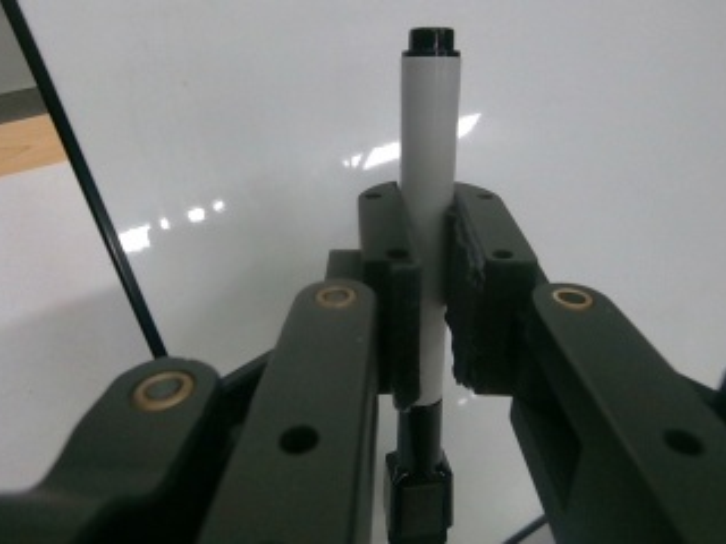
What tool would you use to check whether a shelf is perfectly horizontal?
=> A spirit level
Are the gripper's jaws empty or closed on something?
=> They are closed on a white pen-like object with black ends.
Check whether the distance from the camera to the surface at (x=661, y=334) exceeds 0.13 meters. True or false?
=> true
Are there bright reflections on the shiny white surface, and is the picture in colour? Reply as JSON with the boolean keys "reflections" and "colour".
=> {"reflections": true, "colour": true}
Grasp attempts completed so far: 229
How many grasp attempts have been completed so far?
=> 229 grasp attempts
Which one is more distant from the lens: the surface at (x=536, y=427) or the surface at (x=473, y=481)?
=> the surface at (x=473, y=481)
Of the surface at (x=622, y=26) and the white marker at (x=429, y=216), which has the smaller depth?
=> the white marker at (x=429, y=216)
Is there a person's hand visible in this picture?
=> No, there is no hand in view.
